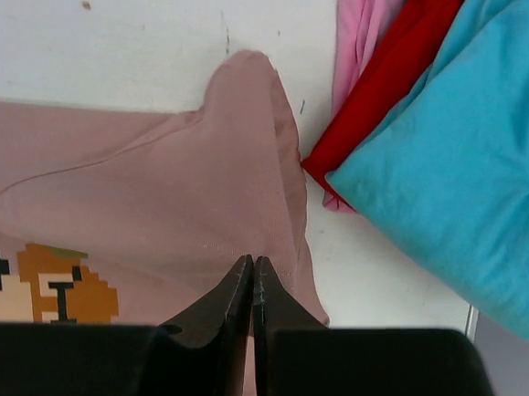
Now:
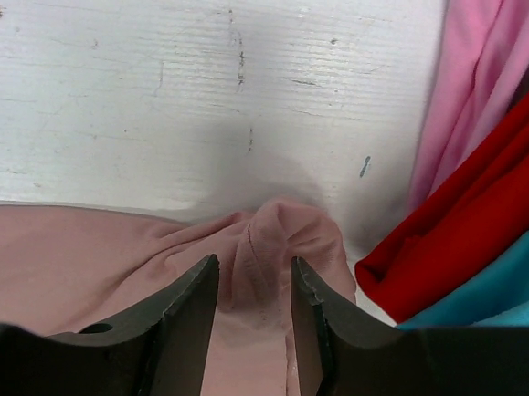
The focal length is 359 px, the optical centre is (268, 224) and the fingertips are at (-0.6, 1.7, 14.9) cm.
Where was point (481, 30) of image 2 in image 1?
[355, 25]
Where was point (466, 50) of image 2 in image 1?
[349, 36]
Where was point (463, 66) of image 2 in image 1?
[349, 45]
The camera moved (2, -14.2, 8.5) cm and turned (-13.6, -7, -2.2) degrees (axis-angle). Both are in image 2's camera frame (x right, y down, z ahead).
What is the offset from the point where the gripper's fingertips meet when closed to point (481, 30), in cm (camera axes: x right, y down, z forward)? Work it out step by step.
Same point in image 1: (355, 25)
Lens distortion: small
Without the rotation = (355, 25) rotated by (13.6, 7, 2.2) degrees = (437, -114)
Disparity in y = -114 - 30 = -144 px
Pixels from centre = -114 - 224 = -338 px
Depth = (focal length * move down - pixels from centre * move ahead) / disparity = (359 * (-14.2) - (-338) * 8.5) / (-144) = (-5097.8 - (-2873)) / (-144) = -2224.8 / (-144) = 15.5 cm
Right of the camera: about 9.3 cm
Down from the camera: about -8.5 cm
Offset = (right, down, depth) - fingertips = (9.3, -8.5, 15.5) - (-0.6, 1.7, 14.9) = (9.9, -10.2, 0.6) cm
Between the fingers? no
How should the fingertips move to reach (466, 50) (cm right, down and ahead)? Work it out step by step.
Same point in image 1: (349, 36)
Lens distortion: small
Without the rotation = (349, 36) rotated by (13.6, 7, 2.2) degrees = (427, -97)
Disparity in y = -97 - 50 = -147 px
Pixels from centre = -97 - 224 = -321 px
Depth = (focal length * move down - pixels from centre * move ahead) / disparity = (359 * (-14.2) - (-321) * 8.5) / (-147) = (-5097.8 - (-2728.5)) / (-147) = -2369.3 / (-147) = 16.1 cm
Right of the camera: about 9.0 cm
Down from the camera: about -7.9 cm
Offset = (right, down, depth) - fingertips = (9.0, -7.9, 16.1) - (-0.6, 1.7, 14.9) = (9.6, -9.6, 1.2) cm
Between the fingers? no
